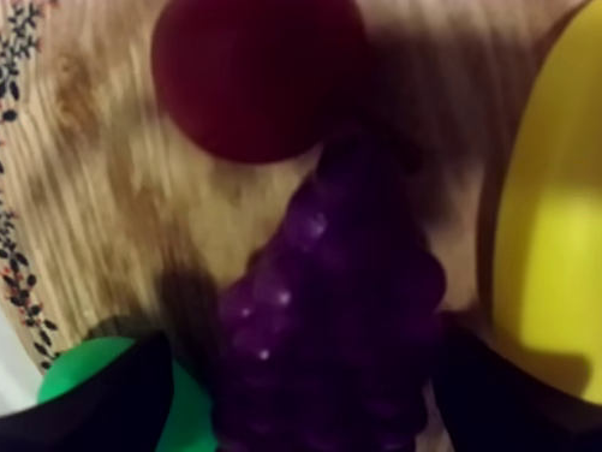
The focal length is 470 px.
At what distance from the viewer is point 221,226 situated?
0.156m

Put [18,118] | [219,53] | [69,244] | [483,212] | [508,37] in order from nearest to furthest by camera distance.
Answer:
[219,53] < [508,37] < [483,212] < [18,118] < [69,244]

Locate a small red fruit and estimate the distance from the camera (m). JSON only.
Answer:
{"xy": [250, 73], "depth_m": 0.089}

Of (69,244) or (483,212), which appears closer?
(483,212)

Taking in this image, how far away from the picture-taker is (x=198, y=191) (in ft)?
0.501

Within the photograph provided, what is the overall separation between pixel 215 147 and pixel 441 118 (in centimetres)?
6.3

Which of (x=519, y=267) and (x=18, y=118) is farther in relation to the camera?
(x=18, y=118)

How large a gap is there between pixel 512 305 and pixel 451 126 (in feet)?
0.170

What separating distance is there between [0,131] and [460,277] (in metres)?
0.180

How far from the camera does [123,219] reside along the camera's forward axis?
0.539 ft

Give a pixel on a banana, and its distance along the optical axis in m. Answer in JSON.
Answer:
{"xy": [576, 204], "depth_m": 0.090}

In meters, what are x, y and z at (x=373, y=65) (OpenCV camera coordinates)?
(0.020, -0.044, 0.123)

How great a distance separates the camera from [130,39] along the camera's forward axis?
135 mm

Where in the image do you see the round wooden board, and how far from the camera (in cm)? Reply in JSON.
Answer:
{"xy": [107, 180], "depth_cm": 15.9}

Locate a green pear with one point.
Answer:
(89, 368)

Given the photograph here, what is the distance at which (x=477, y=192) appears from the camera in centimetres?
12.9

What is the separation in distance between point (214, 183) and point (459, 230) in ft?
0.259

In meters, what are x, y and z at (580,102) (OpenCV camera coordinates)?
(0.062, -0.027, 0.086)

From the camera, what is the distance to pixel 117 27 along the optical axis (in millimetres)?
134

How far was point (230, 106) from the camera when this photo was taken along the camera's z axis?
93 millimetres

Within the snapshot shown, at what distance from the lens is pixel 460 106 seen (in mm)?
121
